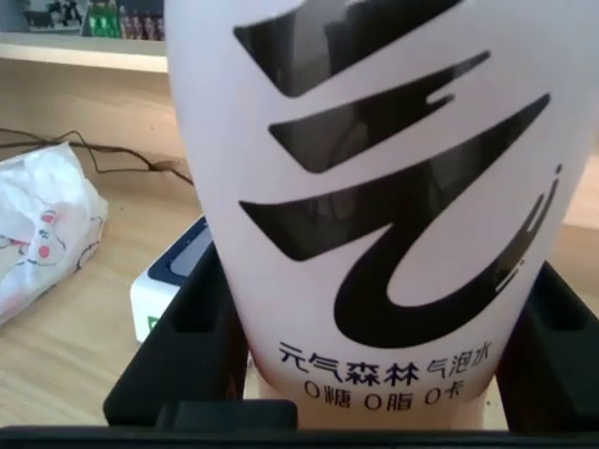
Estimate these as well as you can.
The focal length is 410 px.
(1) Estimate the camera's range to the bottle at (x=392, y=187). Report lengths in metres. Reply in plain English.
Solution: From where the picture was taken, the bottle at (x=392, y=187) is about 0.053m away.
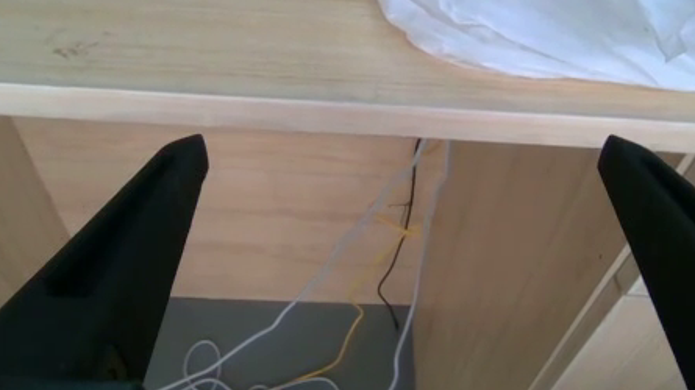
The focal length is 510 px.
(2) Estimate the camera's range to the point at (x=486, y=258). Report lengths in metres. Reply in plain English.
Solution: From where the picture was taken, the point at (x=486, y=258) is about 0.647m away.
